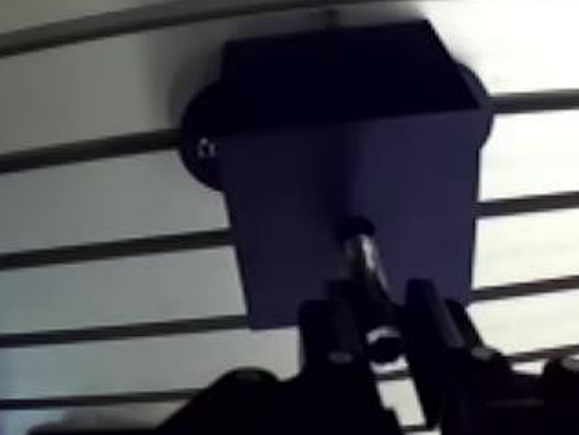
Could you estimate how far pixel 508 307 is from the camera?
0.329 metres

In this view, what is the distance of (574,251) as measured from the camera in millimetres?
308

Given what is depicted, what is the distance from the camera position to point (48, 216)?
285 millimetres

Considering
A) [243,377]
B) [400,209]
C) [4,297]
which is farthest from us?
[4,297]

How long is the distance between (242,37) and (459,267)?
0.109 meters

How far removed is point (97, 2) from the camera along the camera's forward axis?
23.1 centimetres

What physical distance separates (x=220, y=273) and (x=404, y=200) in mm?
126

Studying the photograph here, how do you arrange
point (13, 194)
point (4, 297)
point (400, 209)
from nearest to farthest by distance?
point (400, 209), point (13, 194), point (4, 297)

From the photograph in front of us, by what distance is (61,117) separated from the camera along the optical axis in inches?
10.11

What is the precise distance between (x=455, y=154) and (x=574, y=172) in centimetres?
11.5

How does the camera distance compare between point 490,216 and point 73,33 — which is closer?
point 73,33

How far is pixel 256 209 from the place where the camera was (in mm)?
201

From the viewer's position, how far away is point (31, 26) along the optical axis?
23.4 cm

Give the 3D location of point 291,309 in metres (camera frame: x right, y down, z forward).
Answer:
(0.001, 0.030, 0.224)

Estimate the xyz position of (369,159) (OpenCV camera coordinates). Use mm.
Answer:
(22, -16, 194)

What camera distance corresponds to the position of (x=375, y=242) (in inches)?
8.27

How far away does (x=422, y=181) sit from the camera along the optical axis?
7.84 inches

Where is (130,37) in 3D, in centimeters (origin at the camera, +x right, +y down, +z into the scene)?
(-5.6, -6.4, 24.0)

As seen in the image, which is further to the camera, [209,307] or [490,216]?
[209,307]

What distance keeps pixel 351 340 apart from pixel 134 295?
0.187m

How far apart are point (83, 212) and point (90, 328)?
0.076 metres

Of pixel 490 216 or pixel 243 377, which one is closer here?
pixel 243 377

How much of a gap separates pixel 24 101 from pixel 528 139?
19.9cm
